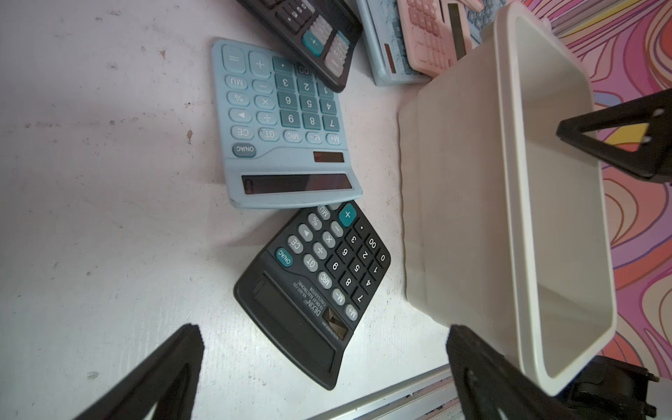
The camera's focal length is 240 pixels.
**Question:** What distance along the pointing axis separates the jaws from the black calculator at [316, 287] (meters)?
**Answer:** Approximately 0.097 m.

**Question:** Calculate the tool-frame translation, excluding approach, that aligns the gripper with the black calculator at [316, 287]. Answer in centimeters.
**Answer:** Left: 1.9 cm and down: 7.0 cm.

